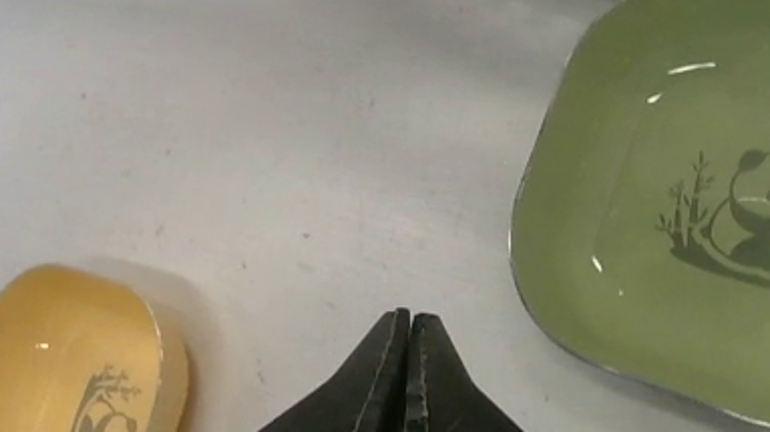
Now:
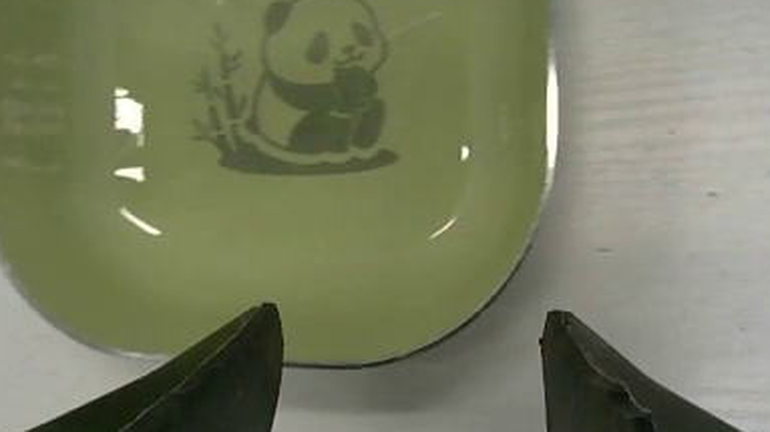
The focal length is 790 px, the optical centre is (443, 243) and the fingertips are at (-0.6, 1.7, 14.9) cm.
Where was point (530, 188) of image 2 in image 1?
out of view
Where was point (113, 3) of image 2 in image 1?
[637, 116]
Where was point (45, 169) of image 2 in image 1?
[552, 216]
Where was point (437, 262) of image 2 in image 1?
out of view
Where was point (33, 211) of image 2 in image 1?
[535, 240]
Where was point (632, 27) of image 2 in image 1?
out of view
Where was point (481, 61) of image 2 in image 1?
out of view
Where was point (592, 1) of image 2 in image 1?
out of view
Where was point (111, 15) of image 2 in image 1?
[635, 121]
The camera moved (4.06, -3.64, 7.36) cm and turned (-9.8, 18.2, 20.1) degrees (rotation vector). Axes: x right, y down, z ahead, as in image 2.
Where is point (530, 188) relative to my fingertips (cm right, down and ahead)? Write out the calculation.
Match in image 1: out of view, so can't triangulate
Estimated depth ≈ 17.0 cm
Right of the camera = (x - centre x) * depth / focal length = (530 - 443) * 17.0 / 790 = 1.9 cm
Down from the camera = (y - centre y) * depth / focal length = (188 - 243) * 17.0 / 790 = -1.2 cm
Offset = (right, down, depth) - fingertips = (1.9, -1.2, 17.0) - (-0.6, 1.7, 14.9) = (2.5, -2.9, 2.1) cm
Between the fingers? no
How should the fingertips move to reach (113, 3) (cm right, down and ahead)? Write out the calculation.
Match in image 1: (637, 116)
Lens distortion: small
Without the rotation = (637, 116) rotated by (9.8, -18.2, -20.1) degrees = (309, -40)
Shift in x = 309 - 113 = 196 px
Pixels from centre = 309 - 443 = -134 px
Depth = (focal length * move right - pixels from centre * move ahead) / shift = (790 * 4.06 - (-134) * 7.36) / 196 = (3207.4 - (-986.24)) / 196 = 4193.64 / 196 = 21.4 cm
Right of the camera = (x - centre x) * depth / focal length = (113 - 443) * 21.4 / 790 = -8.9 cm
Down from the camera = (y - centre y) * depth / focal length = (3 - 243) * 21.4 / 790 = -6.5 cm
Offset = (right, down, depth) - fingertips = (-8.9, -6.5, 21.4) - (-0.6, 1.7, 14.9) = (-8.3, -8.2, 6.5) cm
Between the fingers? no
